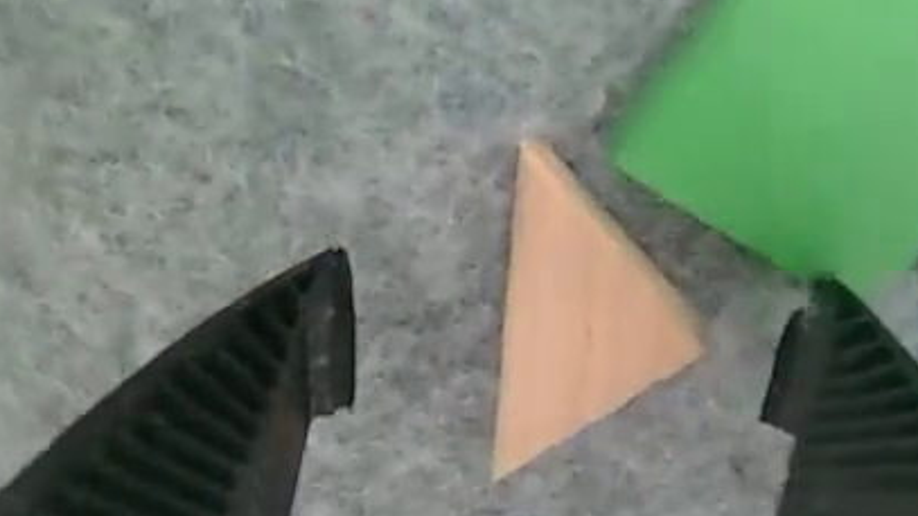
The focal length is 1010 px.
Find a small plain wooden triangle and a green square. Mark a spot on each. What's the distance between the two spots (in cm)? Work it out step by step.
Small plain wooden triangle: pixel (580, 312), depth ~ 12.7 cm
Green square: pixel (840, 89), depth ~ 11.1 cm
Offset in the image plane ~ 3.8 cm
Depth offset = 12.7 - 11.1 = 1.6 cm
Total distance = sqrt(offset in the image plane**2 + depth offset**2) = sqrt(3.8**2 + 1.6**2) = 4.1 cm
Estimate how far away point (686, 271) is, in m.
0.128
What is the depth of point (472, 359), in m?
0.137
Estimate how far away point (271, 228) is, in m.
0.133
